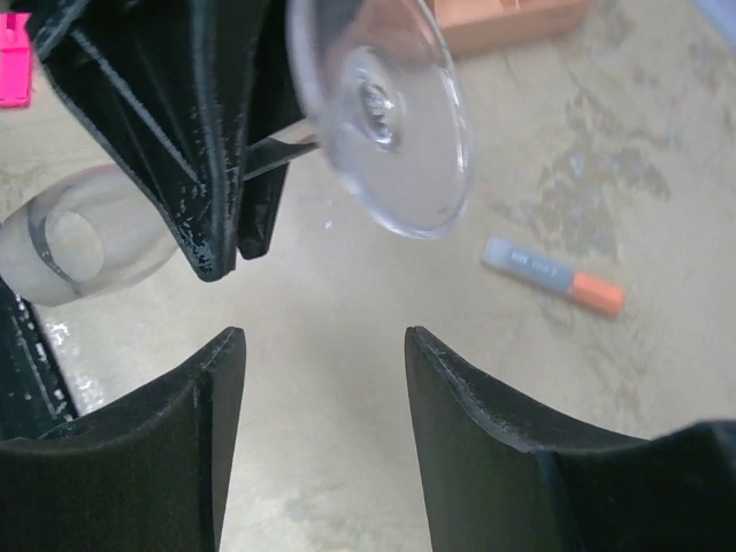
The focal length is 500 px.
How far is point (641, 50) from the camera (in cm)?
49.9
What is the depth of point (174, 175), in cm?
14.5
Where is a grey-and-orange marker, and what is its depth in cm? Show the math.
Location: (593, 292)
Edge pixels: (486, 247), (622, 304)
Span in the image = sqrt((622 - 486)^2 + (304 - 247)^2) = 147 px
True span ≈ 11.5 cm
Depth = focal length * true span / span in the image = 500 * 11.5 / 147 = 39.1 cm
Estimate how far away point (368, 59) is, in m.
0.112
